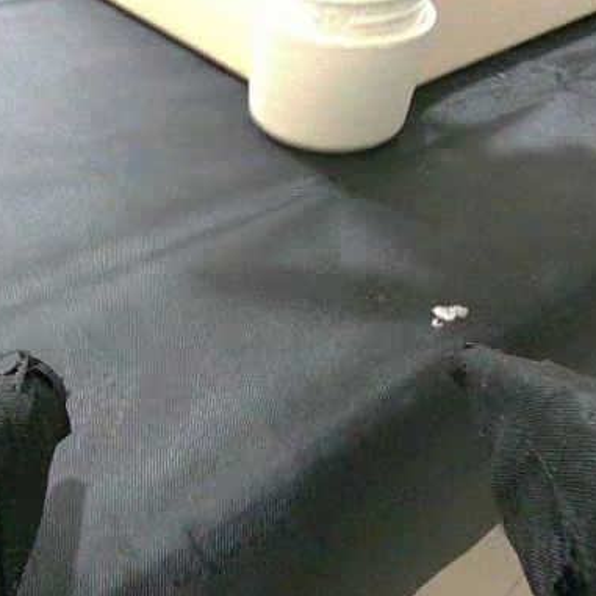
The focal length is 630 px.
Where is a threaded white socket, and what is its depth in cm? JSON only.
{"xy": [349, 14], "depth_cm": 18.4}
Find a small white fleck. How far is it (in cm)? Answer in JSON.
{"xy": [446, 315], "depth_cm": 16.9}
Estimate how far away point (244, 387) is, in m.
0.151
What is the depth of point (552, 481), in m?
0.078
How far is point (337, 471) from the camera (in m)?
0.143
